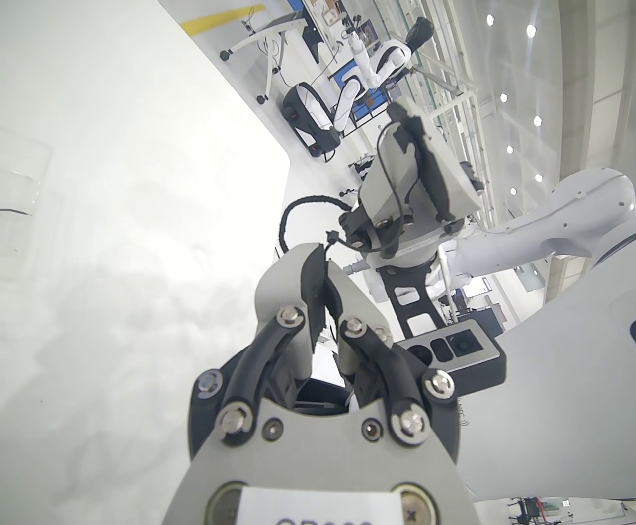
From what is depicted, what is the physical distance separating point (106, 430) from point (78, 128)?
27.6 cm

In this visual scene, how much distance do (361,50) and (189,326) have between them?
94.26 inches

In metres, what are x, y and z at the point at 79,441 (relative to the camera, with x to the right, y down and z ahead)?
(-0.168, 0.122, 0.146)

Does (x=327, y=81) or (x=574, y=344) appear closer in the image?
(x=574, y=344)

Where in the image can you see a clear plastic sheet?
(22,175)

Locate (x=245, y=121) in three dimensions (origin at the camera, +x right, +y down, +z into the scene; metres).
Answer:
(-0.168, -0.303, 0.498)

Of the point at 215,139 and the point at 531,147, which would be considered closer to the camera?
the point at 215,139

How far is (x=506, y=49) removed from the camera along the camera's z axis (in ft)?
12.022

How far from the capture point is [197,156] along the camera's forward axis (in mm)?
343

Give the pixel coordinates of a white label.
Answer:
(307, 507)

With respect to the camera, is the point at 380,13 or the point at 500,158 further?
the point at 500,158

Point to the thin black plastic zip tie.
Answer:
(333, 235)

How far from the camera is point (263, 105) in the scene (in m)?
2.083

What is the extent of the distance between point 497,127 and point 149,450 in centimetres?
666.7

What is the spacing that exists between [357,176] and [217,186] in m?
3.765

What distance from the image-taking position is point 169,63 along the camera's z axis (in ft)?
1.172

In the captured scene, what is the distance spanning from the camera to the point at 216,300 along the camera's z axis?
0.286 m

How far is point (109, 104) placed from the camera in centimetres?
25.2

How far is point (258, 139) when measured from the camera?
0.518m

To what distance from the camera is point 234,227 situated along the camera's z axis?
35.8cm
